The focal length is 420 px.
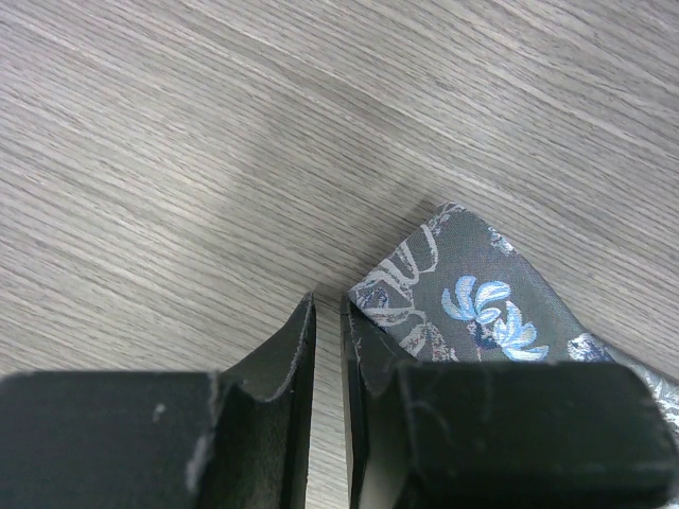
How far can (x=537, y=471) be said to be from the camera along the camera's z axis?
30mm

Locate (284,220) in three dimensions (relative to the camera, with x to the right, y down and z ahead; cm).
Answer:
(-2.0, -1.3, 14.7)

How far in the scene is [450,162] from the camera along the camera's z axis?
146 mm

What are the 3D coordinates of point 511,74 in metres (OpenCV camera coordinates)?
(0.059, -0.062, 0.141)

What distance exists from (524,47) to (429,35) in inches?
1.30

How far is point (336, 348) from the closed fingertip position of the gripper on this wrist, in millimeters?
17

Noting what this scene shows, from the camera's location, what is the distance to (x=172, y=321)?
0.15 meters

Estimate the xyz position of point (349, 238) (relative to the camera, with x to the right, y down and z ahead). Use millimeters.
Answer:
(3, -7, 149)

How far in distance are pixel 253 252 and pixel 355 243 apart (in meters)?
0.04

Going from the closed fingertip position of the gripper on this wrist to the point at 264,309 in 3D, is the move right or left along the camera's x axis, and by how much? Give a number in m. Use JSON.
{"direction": "left", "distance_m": 0.024}

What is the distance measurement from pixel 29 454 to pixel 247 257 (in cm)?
12.1

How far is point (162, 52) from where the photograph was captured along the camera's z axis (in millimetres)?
138

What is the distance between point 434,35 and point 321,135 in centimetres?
5.0

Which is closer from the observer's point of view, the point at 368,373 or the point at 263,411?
the point at 263,411

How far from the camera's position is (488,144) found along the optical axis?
14.5 centimetres

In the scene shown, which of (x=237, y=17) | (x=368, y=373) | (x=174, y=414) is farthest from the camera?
(x=237, y=17)

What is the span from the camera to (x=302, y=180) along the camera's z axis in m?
0.15

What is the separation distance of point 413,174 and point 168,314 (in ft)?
0.33

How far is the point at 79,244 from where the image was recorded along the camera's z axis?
0.15m

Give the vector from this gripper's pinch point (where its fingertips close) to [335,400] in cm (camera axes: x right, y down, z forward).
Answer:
(0.2, 3.7, 0.9)

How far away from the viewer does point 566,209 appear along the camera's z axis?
149mm

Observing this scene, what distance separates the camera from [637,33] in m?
0.14

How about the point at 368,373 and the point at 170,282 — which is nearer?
the point at 368,373

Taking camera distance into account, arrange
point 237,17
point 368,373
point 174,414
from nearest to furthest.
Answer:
point 174,414 → point 368,373 → point 237,17

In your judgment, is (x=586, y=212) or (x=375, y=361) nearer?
(x=375, y=361)

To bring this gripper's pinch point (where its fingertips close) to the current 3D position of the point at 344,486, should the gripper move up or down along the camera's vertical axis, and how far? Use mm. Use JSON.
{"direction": "down", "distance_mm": 73}

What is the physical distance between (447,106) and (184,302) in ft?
0.38
